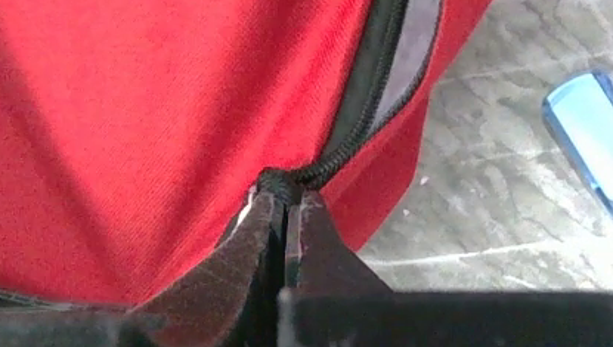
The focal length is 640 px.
Give the depth of the point at (195, 169) relative to the camera.
Around 20.3 cm.
Give the depth of the point at (585, 12) relative to the camera.
Around 23.4 cm.
Give the depth of the point at (300, 207) relative to the camera.
Around 12.4 cm.
